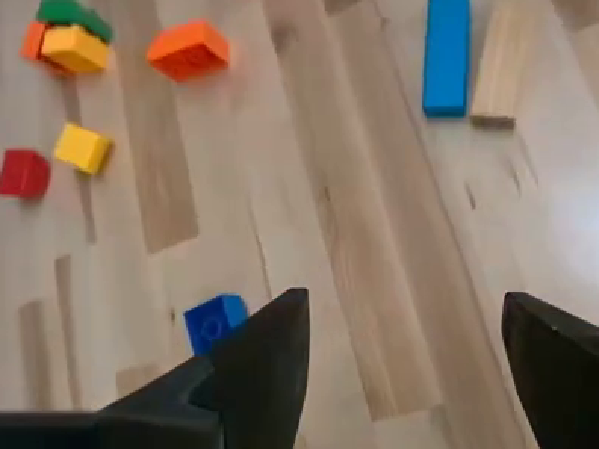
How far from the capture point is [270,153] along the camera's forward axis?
34.1 cm

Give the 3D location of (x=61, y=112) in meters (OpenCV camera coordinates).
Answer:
(-0.199, -0.095, 0.442)

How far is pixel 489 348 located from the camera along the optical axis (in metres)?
0.26

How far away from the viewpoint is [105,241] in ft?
1.29

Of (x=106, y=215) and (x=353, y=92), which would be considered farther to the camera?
(x=106, y=215)

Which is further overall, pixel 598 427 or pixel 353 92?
pixel 353 92

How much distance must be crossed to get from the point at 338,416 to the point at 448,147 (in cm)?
17.3

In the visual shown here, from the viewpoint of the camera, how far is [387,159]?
302 mm

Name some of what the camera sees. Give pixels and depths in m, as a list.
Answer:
- blue bar [446, 49]: 0.284 m
- tan bar [501, 58]: 0.275 m

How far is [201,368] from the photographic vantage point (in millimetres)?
71

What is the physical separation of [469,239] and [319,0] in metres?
0.20

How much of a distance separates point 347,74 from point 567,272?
0.19m

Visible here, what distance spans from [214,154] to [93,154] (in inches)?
3.82

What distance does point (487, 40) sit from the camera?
0.917ft

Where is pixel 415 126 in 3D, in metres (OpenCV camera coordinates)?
(0.072, -0.061, 0.298)

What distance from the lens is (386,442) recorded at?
0.27 m

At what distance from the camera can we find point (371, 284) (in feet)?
0.96

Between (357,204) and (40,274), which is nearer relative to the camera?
(357,204)
